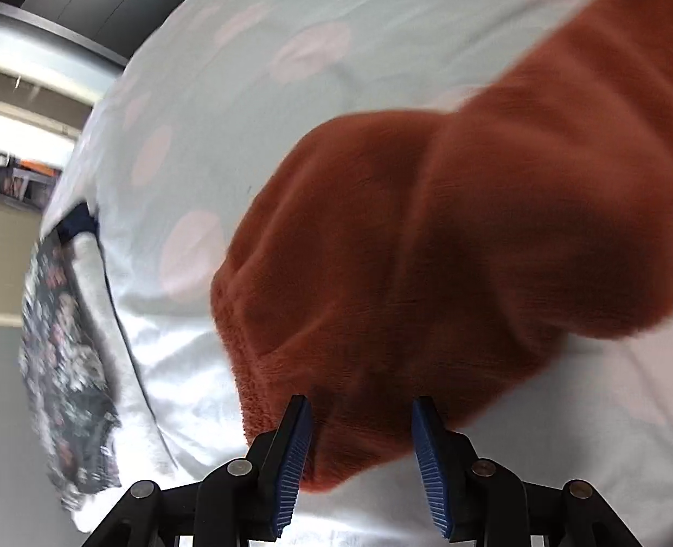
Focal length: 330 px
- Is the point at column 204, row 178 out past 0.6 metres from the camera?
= nope
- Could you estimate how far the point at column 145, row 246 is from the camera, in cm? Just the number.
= 27.8
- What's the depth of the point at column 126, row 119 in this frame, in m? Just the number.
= 0.395
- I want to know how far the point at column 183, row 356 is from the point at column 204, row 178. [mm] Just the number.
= 142
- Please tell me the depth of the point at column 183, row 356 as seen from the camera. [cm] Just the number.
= 22.0
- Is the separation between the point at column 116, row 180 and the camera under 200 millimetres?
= nope
